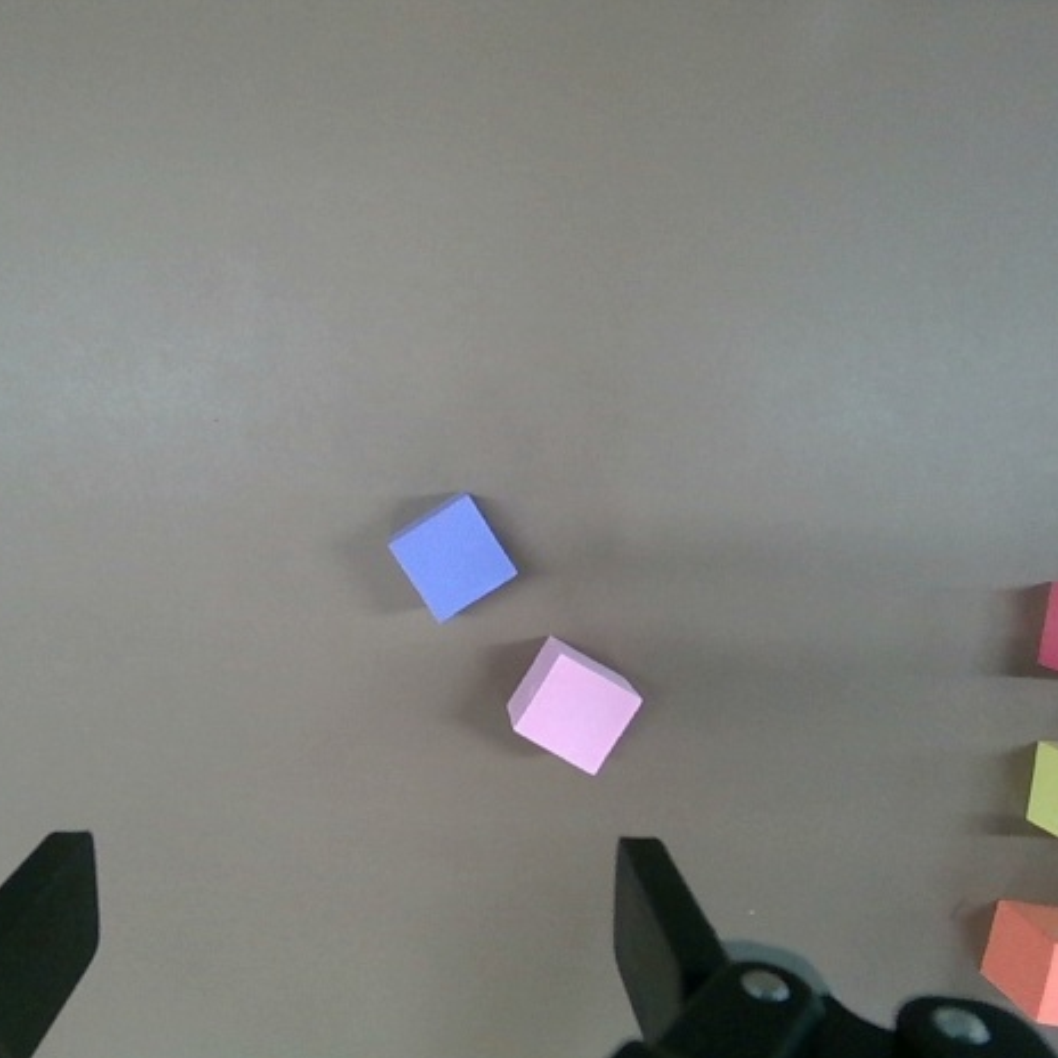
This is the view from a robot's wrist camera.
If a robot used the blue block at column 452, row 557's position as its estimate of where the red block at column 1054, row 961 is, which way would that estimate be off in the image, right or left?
Left.
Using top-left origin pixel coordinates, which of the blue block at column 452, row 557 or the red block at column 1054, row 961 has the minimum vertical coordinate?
The blue block.
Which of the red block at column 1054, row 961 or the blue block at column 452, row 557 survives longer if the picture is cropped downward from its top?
The red block.
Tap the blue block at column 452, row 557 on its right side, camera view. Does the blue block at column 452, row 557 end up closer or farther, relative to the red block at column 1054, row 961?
Farther.
